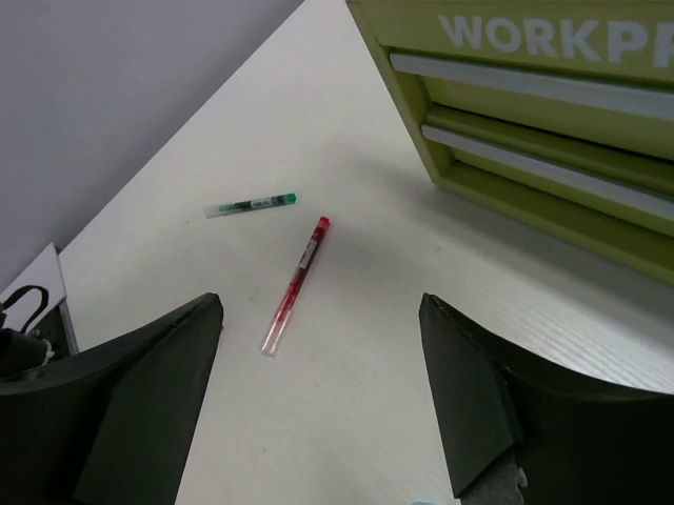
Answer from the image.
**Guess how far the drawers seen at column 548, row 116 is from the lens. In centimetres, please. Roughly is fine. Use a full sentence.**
In camera coordinates, the drawers seen at column 548, row 116 has a depth of 22 cm.

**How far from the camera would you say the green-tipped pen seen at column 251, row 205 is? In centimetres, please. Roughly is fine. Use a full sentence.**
In this image, the depth of the green-tipped pen seen at column 251, row 205 is roughly 49 cm.

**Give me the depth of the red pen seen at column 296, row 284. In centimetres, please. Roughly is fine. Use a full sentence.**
Seen from the camera, the red pen seen at column 296, row 284 lies at a depth of 38 cm.

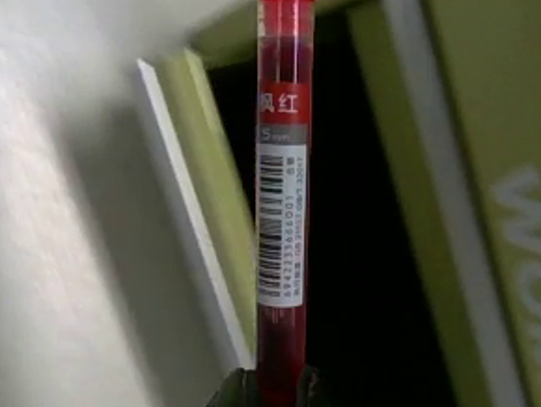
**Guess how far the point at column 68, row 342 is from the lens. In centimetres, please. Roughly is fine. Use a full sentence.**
In camera coordinates, the point at column 68, row 342 has a depth of 29 cm.

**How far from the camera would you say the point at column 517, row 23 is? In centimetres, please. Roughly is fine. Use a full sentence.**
In this image, the depth of the point at column 517, row 23 is roughly 18 cm.

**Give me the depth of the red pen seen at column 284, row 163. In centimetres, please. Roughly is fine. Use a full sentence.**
Seen from the camera, the red pen seen at column 284, row 163 lies at a depth of 13 cm.

